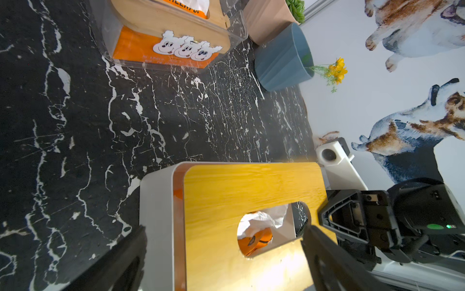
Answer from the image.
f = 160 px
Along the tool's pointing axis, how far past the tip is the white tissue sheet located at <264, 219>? 64 millimetres
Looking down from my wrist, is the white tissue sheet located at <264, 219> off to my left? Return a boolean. false
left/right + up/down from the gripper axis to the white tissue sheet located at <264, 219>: 42 millimetres right / 66 millimetres down
